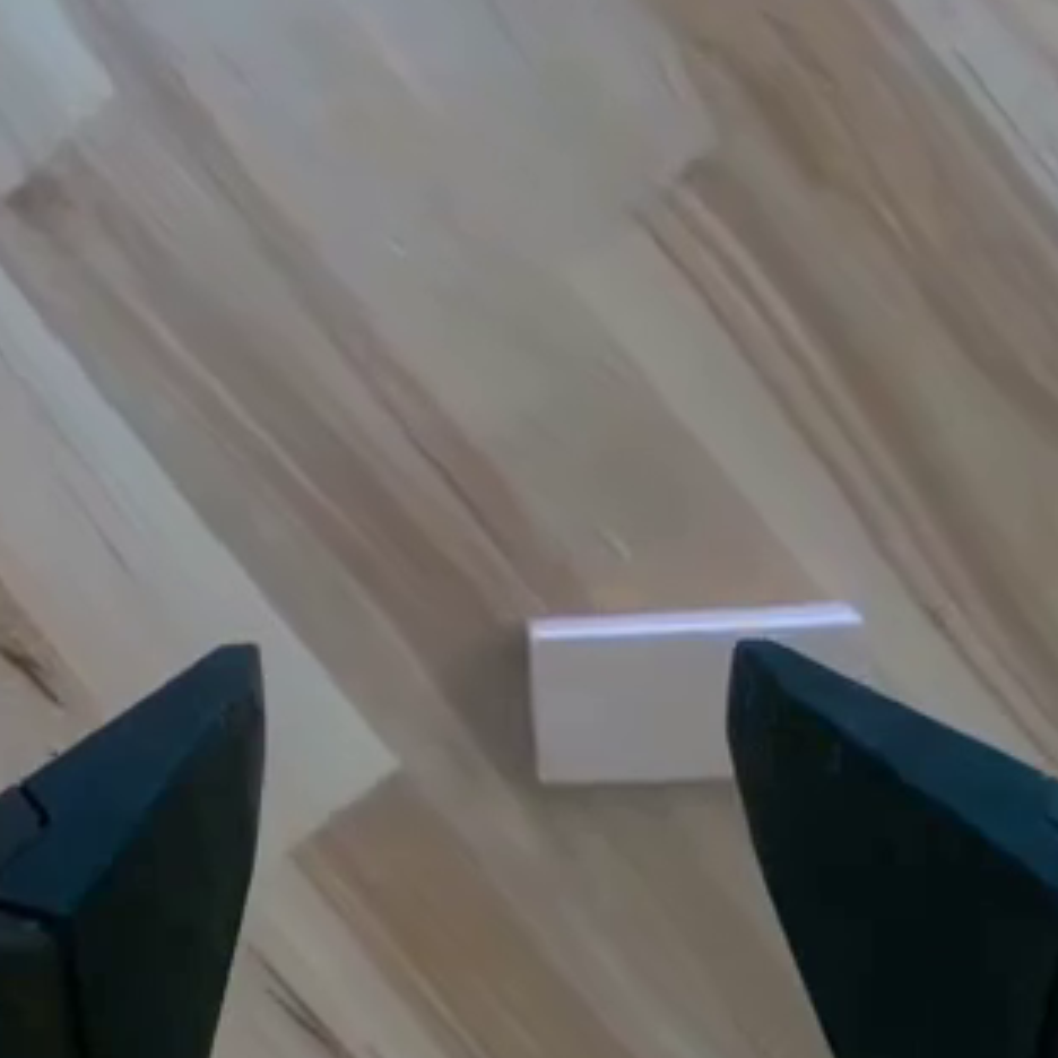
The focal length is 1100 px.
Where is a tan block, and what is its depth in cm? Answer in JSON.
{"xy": [690, 696], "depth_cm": 21.1}
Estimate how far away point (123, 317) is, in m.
0.229
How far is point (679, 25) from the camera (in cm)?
20.9
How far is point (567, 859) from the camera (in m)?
0.225
